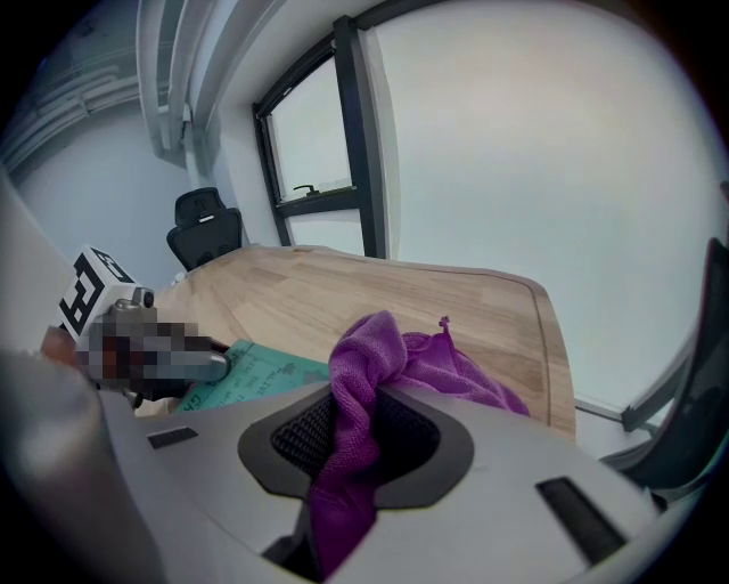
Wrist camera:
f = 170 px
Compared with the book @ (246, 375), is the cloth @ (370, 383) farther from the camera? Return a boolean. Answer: false
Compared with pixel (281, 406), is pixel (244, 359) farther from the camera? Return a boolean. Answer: true
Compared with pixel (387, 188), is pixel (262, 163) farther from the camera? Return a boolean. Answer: true
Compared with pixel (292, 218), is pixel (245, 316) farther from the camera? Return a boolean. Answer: false
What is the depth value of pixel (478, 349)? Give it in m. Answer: 0.16 meters
